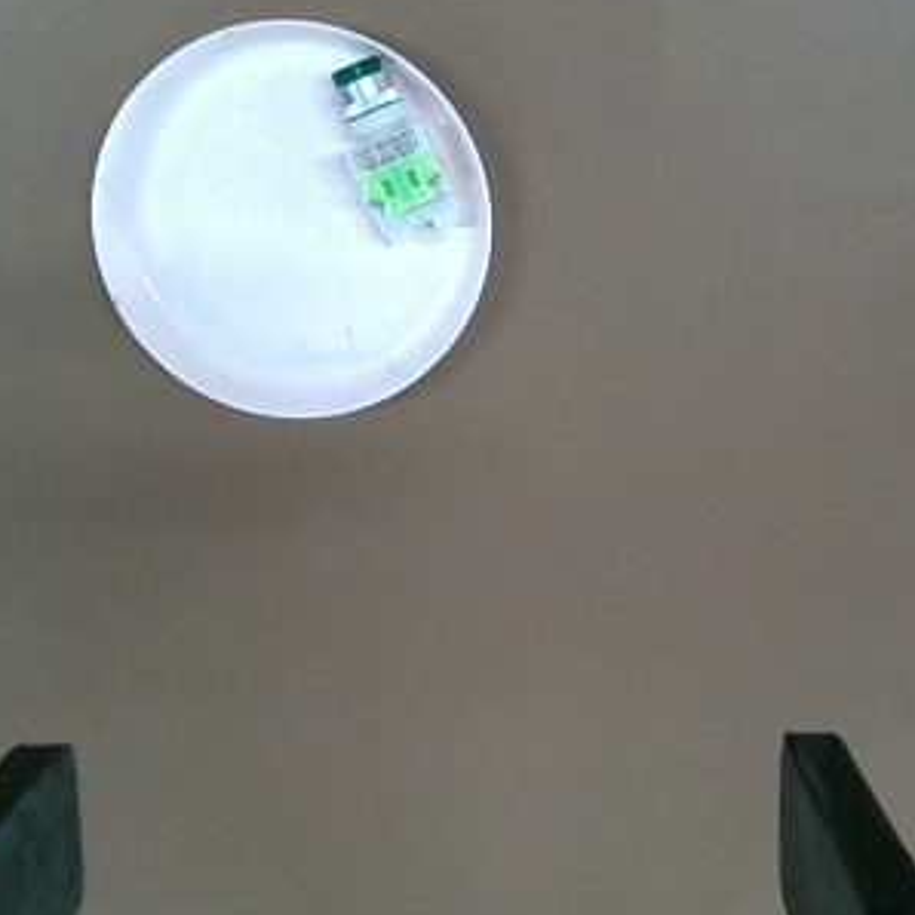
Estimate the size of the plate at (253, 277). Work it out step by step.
Real size ≈ 18.4 cm
Edge pixels: (93, 219), (489, 219)
Apparent size = 489 - 93 = 396 px
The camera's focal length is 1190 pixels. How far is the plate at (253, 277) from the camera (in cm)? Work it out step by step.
Distance = focal length · real size / apparent size = 1190 · 18.4 / 396 = 55.3 cm
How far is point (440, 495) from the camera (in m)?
0.589
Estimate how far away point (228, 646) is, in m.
0.608
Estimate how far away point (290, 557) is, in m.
0.597
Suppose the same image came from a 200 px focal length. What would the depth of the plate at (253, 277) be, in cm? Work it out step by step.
Distance = focal length · real size / apparent size = 200 · 18.4 / 396 = 9.3 cm
